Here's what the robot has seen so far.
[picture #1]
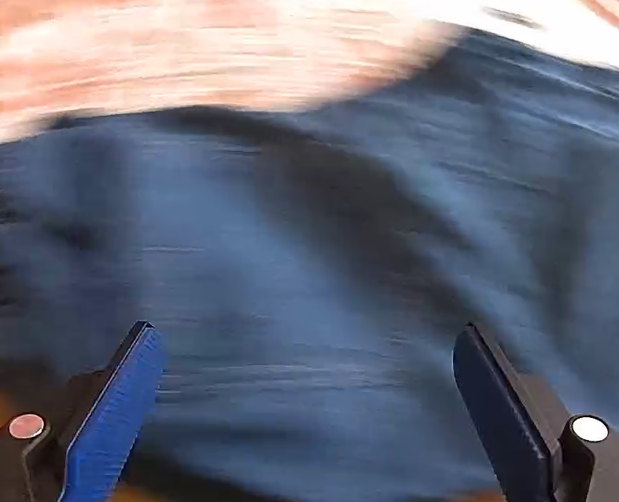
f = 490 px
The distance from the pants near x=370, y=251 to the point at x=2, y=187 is 0.137 m.
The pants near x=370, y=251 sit 0.188 m from the camera.
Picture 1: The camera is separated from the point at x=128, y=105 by 0.240 m.
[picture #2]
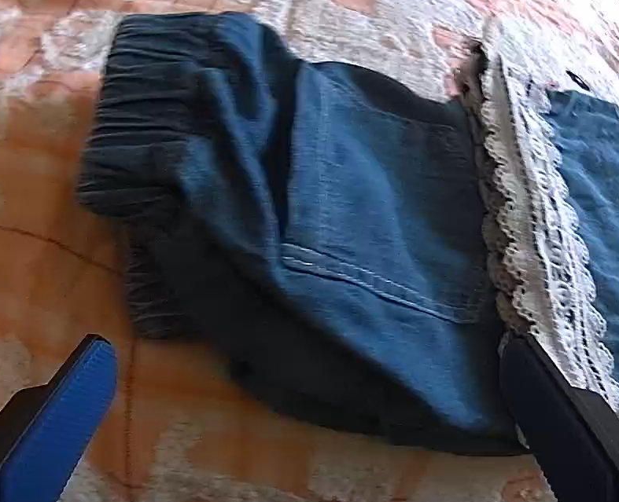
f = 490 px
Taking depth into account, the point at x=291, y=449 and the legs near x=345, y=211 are 0.087 m apart.
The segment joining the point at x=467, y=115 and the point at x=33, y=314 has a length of 0.214 m.
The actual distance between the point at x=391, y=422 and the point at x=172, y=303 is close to 0.082 m.
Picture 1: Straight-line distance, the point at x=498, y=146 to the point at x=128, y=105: 0.196 m.
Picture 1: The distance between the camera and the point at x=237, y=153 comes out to 0.198 m.
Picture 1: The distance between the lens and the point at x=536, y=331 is 0.186 m.
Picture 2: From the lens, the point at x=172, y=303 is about 0.155 m away.
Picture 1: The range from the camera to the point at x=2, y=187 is 0.137 m.
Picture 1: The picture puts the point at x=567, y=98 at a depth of 0.258 m.
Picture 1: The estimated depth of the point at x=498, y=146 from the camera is 0.229 m.
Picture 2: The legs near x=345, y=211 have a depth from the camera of 0.165 m.
